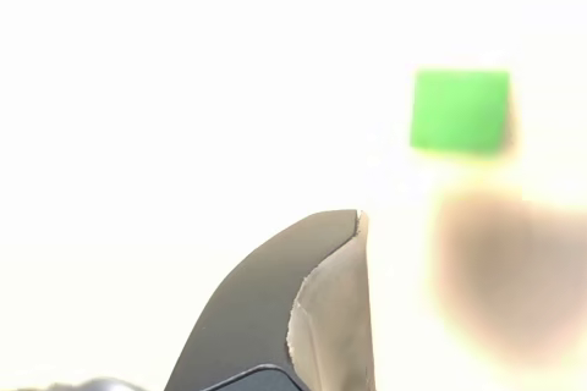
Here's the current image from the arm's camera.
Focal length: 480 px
sensor-to-green block distance	22.1 centimeters
the green block width, estimated	4.2 centimeters
